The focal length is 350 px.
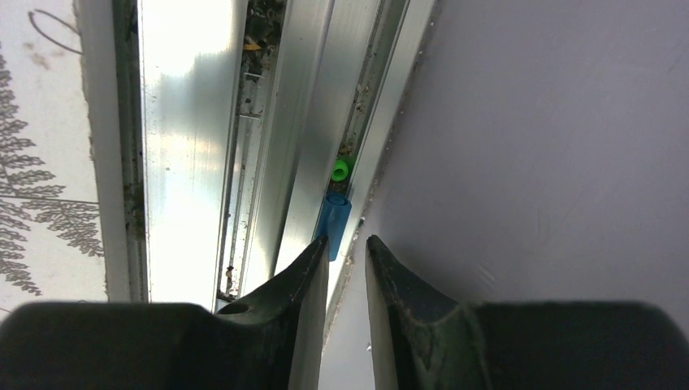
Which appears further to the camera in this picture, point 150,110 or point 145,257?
point 145,257

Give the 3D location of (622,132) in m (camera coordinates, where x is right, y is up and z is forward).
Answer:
(0.055, 0.013, 0.070)

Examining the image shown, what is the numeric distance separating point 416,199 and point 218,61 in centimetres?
8.0

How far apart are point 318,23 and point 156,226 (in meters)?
0.073

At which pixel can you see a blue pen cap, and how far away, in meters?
(332, 223), 0.150 meters

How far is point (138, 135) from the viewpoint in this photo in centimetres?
8.7

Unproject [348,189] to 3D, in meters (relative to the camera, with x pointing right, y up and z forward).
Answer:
(0.000, 0.004, 0.153)

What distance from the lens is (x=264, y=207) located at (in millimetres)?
112

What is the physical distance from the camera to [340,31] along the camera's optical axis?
111 millimetres

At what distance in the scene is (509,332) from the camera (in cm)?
3.2

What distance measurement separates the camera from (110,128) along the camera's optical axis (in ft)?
0.250

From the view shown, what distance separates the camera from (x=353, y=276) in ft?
0.570

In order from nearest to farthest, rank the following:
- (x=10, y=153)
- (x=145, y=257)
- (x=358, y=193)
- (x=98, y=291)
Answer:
1. (x=10, y=153)
2. (x=98, y=291)
3. (x=145, y=257)
4. (x=358, y=193)

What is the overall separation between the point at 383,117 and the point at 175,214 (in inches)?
3.18

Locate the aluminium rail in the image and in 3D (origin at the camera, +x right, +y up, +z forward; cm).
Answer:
[195, 122], at (-3.8, 1.9, 8.8)

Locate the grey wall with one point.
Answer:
(553, 122)

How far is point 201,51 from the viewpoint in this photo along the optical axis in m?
0.079

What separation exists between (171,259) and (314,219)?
5.8 cm

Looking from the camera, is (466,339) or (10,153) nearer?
(466,339)

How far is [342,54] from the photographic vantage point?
0.117m
